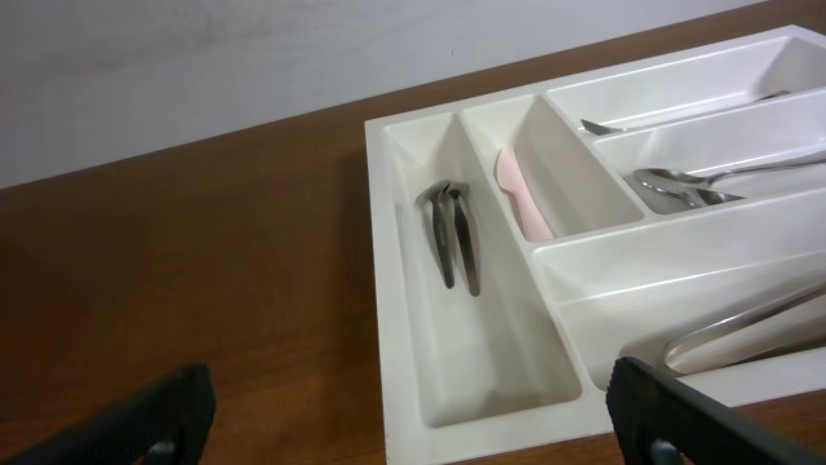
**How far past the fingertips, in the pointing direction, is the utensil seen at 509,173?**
I'd say 30.3 centimetres.

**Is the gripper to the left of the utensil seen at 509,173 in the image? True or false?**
true

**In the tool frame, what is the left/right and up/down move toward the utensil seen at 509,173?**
Move the gripper 8.7 centimetres to the right and 4.9 centimetres down.

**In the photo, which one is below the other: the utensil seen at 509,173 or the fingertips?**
In the photo, the fingertips are below the utensil seen at 509,173.

